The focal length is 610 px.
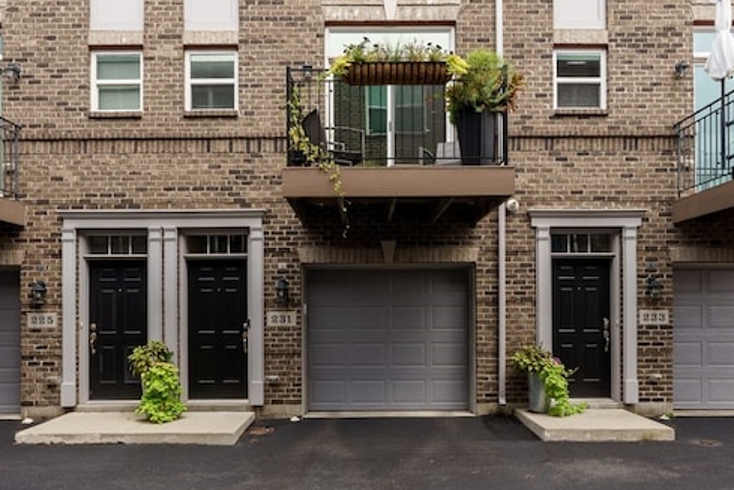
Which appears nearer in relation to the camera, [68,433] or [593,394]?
[68,433]

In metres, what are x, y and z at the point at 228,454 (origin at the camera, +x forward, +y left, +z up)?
(7.15, 1.60, -2.42)

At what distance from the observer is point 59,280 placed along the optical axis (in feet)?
28.6

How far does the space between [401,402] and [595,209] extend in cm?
395

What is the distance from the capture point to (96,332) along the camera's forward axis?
884 cm

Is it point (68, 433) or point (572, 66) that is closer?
point (68, 433)

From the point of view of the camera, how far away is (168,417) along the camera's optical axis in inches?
316

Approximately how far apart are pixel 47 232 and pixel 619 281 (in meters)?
8.29

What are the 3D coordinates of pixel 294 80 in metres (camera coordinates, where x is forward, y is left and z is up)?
(8.61, 1.03, 2.35)

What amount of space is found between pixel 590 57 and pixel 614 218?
2.40 m

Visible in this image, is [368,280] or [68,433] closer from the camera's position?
[68,433]

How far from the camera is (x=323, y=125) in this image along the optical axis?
7804mm

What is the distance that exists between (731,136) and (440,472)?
626 cm

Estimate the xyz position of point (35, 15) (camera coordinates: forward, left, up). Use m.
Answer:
(8.64, 4.85, 3.34)

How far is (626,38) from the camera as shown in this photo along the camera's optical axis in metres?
8.91

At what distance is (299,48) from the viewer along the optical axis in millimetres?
8761

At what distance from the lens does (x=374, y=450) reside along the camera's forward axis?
7379 millimetres

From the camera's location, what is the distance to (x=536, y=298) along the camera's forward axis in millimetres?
8929

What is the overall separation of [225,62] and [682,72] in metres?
6.63

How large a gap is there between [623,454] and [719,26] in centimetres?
537

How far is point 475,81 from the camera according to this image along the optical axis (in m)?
6.97
